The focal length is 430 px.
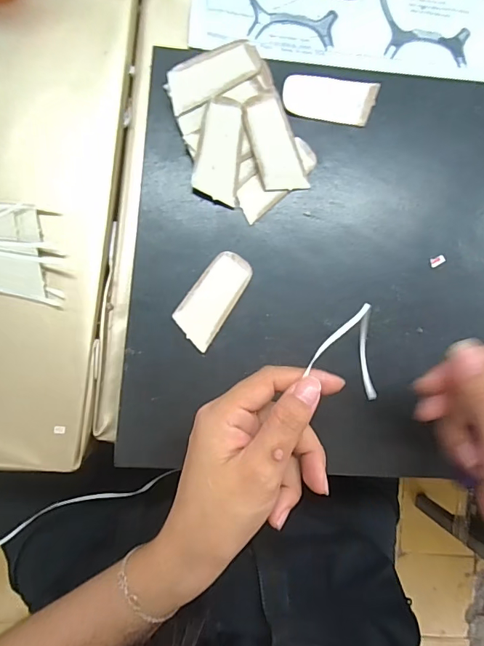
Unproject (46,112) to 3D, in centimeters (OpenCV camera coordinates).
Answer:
(-14.9, -16.0, 32.7)

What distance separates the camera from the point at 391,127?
12.80 inches

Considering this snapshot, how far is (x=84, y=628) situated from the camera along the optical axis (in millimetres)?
228

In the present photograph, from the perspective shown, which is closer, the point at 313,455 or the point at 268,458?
the point at 268,458

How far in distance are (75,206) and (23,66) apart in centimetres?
11.5

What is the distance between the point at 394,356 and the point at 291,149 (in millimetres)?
169

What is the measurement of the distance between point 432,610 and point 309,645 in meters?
0.874

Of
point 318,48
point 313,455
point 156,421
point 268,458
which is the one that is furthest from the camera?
point 318,48

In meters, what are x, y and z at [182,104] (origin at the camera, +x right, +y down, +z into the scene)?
(-0.041, -0.152, 0.299)

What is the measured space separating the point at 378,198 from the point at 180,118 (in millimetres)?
155

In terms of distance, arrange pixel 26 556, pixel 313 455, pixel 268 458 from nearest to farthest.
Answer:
pixel 268 458, pixel 313 455, pixel 26 556

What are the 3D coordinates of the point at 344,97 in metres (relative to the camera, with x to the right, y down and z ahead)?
(0.077, -0.169, 0.321)

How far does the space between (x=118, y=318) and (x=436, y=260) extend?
0.805ft

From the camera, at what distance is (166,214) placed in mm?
309

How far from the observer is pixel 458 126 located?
0.329 meters

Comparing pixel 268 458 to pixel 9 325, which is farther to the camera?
pixel 9 325

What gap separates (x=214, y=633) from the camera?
30.5cm

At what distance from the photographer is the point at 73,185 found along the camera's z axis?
0.326 meters

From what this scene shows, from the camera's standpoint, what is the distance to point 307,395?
23.1cm

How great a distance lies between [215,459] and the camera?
0.221m

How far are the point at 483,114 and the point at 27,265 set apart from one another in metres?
0.361

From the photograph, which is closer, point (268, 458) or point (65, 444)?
point (268, 458)

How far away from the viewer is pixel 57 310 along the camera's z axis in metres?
0.314
